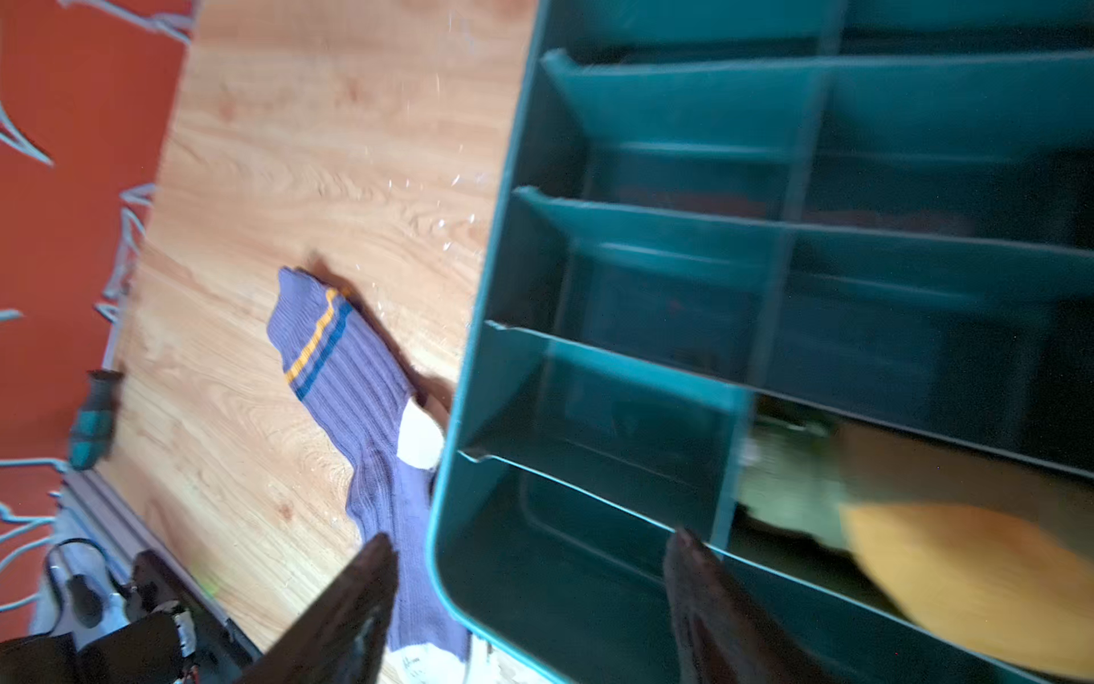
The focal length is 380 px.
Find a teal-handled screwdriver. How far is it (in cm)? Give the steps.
Pixel: (94, 415)
Edge pixels: (86, 470), (102, 369)
Span in pixels = √((102 - 86)² + (470 - 369)²) = 102 px
True span ≈ 11.2 cm
Distance = focal length · true span / span in pixels = 380 · 11.2 / 102 = 41.7 cm
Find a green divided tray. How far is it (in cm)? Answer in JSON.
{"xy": [473, 385], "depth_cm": 18.0}
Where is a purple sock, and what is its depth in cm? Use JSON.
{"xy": [349, 379], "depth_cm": 30.2}
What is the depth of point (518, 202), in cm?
18.2
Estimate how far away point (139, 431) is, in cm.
42.9
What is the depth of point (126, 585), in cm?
40.8
